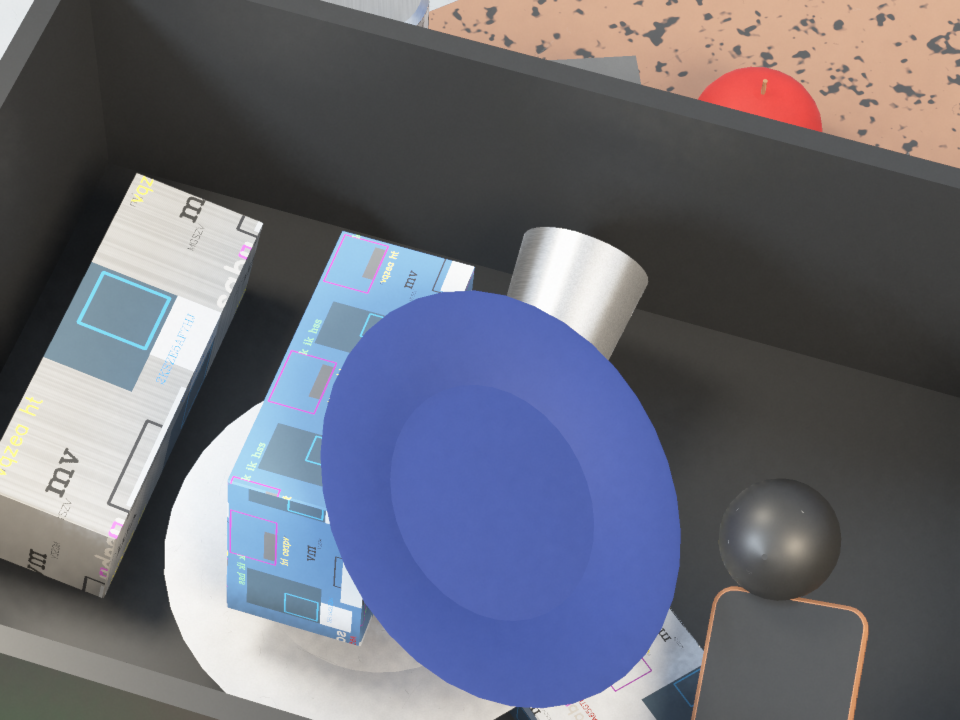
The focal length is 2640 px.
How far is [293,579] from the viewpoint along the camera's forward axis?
1.20 metres

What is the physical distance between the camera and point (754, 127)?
4.307 feet

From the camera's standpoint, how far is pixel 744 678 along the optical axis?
4.027ft

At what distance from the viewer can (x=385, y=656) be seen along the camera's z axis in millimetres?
1256

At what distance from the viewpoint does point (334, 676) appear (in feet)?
4.09

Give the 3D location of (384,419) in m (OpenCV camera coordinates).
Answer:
(-0.042, 0.026, 1.167)

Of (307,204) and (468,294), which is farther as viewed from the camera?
(307,204)

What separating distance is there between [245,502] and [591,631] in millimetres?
167

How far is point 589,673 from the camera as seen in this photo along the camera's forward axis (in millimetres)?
1178

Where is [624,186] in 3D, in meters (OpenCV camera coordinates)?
(0.075, -0.090, 1.373)

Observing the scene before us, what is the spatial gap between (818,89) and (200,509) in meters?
0.49

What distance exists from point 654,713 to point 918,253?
273 millimetres

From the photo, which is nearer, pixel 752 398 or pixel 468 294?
pixel 468 294

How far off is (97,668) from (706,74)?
1.981ft

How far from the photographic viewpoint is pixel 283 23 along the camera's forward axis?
1.35 meters

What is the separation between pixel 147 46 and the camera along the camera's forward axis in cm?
140.3

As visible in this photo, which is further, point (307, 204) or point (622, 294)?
point (307, 204)

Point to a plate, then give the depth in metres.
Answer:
[500,499], 1.194 metres
